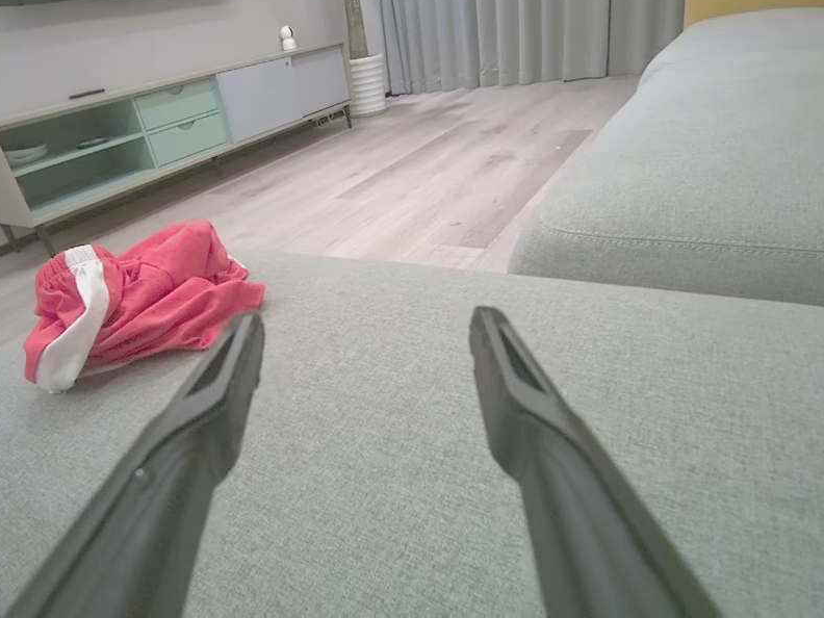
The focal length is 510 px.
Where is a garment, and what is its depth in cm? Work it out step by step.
Position in the image: (138, 304)
Endpoints: (34, 329), (244, 267)
Size in pixels = √((244 - 34)² + (329 - 267)²) = 219 px
Real size ≈ 17.3 cm
Distance from the camera = focal length × real size / size in pixels = 510 × 17.3 / 219 = 40.3 cm
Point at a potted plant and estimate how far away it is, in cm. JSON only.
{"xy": [370, 85], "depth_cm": 342.1}
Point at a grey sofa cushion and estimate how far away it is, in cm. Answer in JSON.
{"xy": [809, 427], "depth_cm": 21.8}
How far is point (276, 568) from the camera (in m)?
0.210
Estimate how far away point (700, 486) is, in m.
0.202
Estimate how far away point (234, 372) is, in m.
0.089
